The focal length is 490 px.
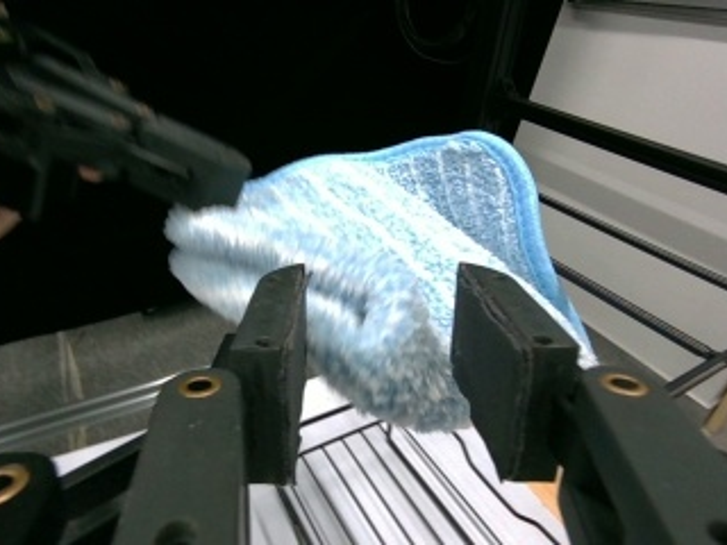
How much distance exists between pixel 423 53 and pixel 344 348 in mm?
1315

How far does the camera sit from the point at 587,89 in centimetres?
133.9

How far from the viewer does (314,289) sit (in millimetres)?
147

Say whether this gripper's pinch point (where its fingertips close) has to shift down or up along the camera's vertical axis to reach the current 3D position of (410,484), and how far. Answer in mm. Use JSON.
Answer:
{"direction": "down", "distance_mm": 165}

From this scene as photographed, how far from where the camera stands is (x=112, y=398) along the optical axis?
1.203m

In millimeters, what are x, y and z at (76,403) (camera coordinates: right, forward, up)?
(-712, 1179, -324)

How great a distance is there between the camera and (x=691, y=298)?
1.247m

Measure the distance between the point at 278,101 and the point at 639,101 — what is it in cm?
88.6

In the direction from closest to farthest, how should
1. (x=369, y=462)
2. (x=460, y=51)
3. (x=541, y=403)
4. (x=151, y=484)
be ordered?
(x=151, y=484) < (x=541, y=403) < (x=369, y=462) < (x=460, y=51)

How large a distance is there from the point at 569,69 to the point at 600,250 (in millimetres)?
511

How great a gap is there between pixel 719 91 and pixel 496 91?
1.526ft

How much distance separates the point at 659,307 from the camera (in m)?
1.319

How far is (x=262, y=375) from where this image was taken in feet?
0.238

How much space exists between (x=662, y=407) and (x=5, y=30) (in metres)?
0.240

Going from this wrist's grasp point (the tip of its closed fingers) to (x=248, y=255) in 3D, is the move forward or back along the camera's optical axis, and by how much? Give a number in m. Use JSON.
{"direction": "forward", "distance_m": 0.057}

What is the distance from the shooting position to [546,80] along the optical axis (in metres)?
1.432

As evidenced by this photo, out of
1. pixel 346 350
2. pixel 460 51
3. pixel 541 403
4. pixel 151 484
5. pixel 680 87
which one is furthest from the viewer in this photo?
pixel 460 51

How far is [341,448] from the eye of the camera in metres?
0.424

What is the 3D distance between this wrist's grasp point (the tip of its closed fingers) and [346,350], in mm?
22

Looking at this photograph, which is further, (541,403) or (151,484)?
(541,403)

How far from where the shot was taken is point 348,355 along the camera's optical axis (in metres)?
0.128

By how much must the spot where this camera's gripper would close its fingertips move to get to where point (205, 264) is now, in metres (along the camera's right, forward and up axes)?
(-0.062, 0.067, 0.011)

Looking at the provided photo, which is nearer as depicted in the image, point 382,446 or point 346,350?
point 346,350

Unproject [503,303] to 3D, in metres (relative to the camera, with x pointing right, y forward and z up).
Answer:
(0.025, 0.089, -0.005)

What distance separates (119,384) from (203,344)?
245 millimetres

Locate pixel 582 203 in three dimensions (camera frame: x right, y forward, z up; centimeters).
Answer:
(62.9, 144.7, 20.0)

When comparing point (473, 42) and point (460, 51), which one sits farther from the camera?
point (460, 51)
